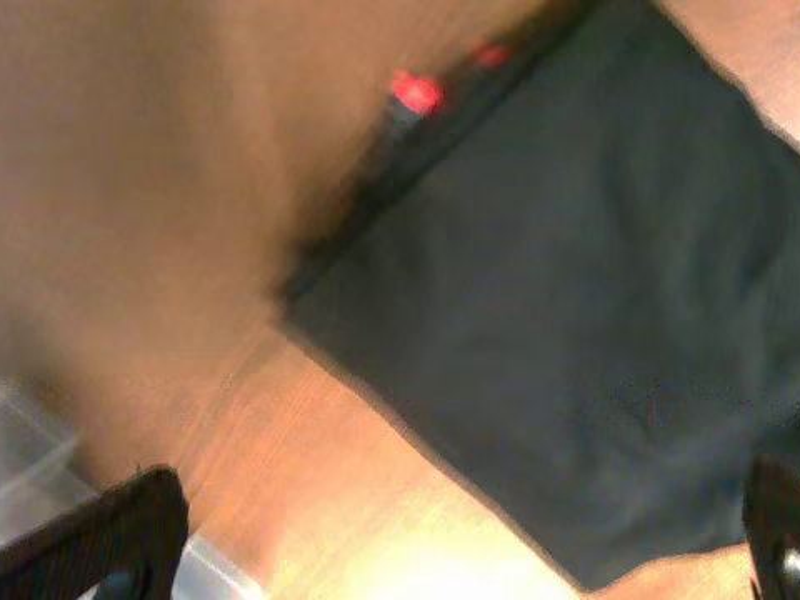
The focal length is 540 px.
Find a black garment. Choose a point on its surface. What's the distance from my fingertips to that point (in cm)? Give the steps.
Where the fingertips would meet: pixel (440, 496), depth: about 9.5 cm
Black garment: pixel (604, 290), depth: about 24.6 cm
Ahead = object depth - fingertip depth = 24.6 - 9.5 = 15.1 cm
Right of the fingertips: about 7.4 cm
Down from the fingertips: about -3.8 cm
Distance = sqrt(ahead^2 + right^2 + down^2) = sqrt(15.1^2 + 7.4^2 + (-3.8)^2) = 17.2 cm
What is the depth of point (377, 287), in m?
0.270
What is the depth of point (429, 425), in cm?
29.0
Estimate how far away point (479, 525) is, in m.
0.309
